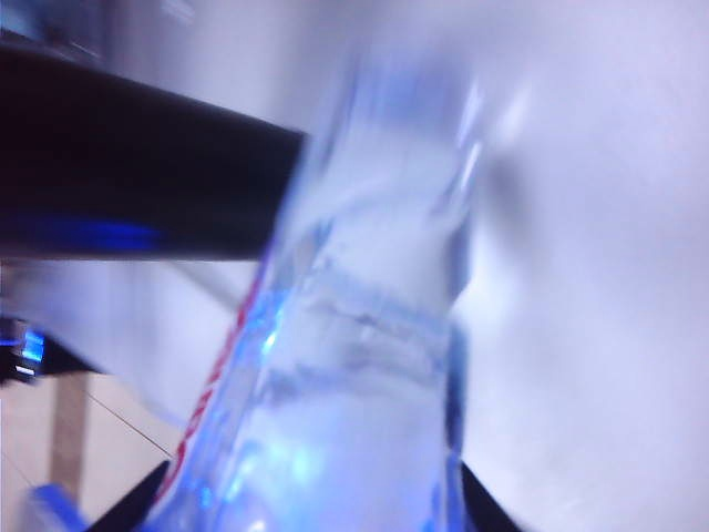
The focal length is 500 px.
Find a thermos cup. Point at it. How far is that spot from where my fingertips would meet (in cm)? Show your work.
Where the fingertips would meet: at (313, 460), depth ≈ 9.6 cm
Thermos cup: at (134, 178), depth ≈ 15.9 cm
Ahead = object depth - fingertip depth = 15.9 - 9.6 = 6.3 cm
Right of the fingertips ≈ -6.2 cm
Down from the fingertips ≈ -6.4 cm
Straight-line distance = √(ahead² + right² + down²) = √(6.3² + (-6.2)² + (-6.4)²) = 10.9 cm
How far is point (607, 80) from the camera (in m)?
0.174
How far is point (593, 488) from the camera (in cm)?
18.4
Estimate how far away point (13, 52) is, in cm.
14.4
